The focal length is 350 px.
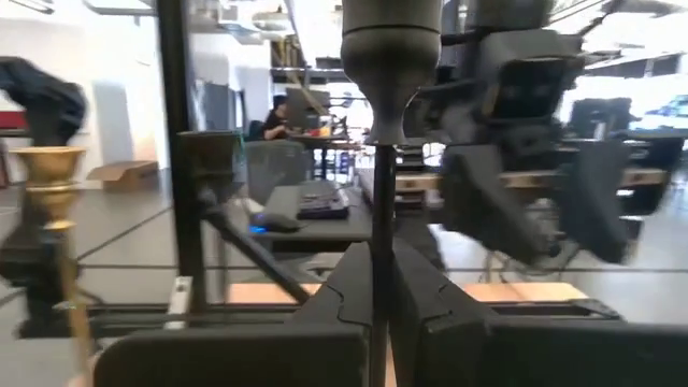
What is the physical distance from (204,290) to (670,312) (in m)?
3.22

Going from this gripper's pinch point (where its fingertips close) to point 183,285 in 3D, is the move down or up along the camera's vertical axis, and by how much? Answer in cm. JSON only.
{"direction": "down", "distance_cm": 12.3}

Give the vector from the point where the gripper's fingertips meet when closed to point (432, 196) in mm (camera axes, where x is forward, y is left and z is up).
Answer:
(126, -51, 18)

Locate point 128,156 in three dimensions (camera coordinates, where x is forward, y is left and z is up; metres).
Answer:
(4.896, 3.001, 0.550)

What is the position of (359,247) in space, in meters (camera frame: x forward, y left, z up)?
(0.100, -0.005, -0.015)

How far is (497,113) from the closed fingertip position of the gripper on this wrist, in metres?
0.17

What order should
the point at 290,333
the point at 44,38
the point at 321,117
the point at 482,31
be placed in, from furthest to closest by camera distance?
the point at 44,38
the point at 321,117
the point at 482,31
the point at 290,333

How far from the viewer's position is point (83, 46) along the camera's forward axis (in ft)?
14.71

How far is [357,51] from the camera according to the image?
87mm

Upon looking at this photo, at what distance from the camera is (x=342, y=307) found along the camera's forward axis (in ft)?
0.21

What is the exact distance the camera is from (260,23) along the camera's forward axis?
5.05 meters

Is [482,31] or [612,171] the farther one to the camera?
[482,31]

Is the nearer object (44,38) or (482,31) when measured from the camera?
(482,31)

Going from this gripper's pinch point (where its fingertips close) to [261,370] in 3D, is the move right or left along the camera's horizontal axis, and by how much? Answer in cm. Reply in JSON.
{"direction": "left", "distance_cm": 1.9}

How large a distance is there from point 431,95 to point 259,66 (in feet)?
17.42

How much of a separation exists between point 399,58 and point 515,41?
0.587 feet

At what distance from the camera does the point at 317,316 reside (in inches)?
2.43

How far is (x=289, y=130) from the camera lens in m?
3.74

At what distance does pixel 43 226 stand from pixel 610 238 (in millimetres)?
719

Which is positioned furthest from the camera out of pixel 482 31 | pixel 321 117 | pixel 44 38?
pixel 44 38

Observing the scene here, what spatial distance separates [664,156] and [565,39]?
0.301ft

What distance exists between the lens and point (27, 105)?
0.55 metres

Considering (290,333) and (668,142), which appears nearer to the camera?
(290,333)

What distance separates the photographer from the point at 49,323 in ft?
1.87

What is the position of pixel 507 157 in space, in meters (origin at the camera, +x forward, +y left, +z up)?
(0.226, -0.109, 0.025)

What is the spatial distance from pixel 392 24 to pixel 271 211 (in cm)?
95.8

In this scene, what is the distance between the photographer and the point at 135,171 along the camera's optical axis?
481.3 centimetres
